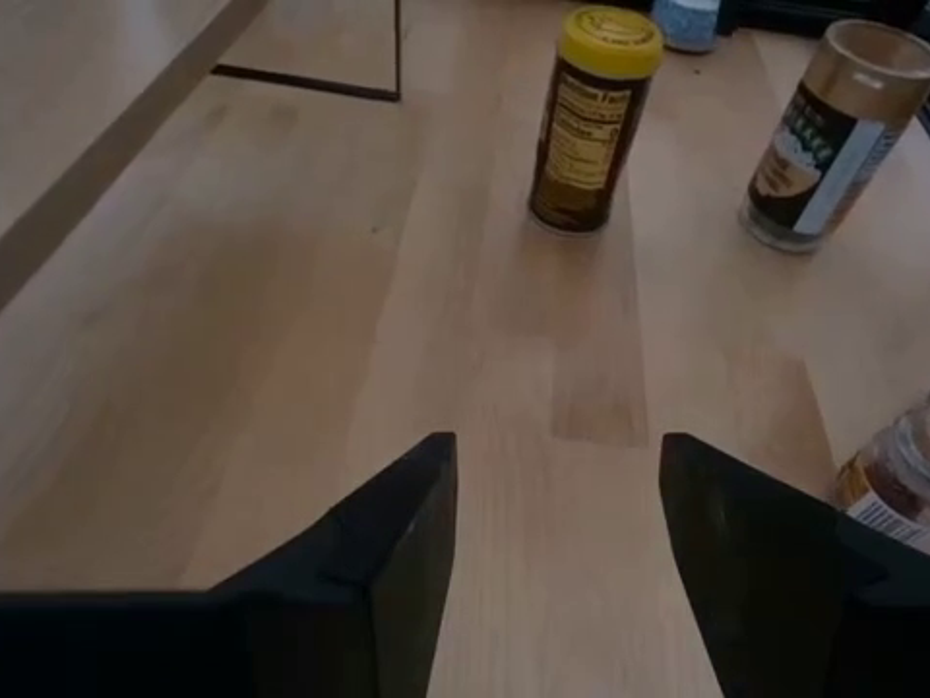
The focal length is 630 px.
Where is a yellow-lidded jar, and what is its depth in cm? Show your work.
Position in the image: (588, 119)
Edges: (546, 110), (635, 128)
Span in pixels = √((635 − 546)² + (128 − 110)²) = 91 px
Real span ≈ 4.6 cm
Depth = focal length × real span ÷ span in pixels = 630 × 4.6 ÷ 91 = 31.8 cm
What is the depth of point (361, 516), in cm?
7.3
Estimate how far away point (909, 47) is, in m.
0.312
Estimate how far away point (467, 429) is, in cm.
27.4
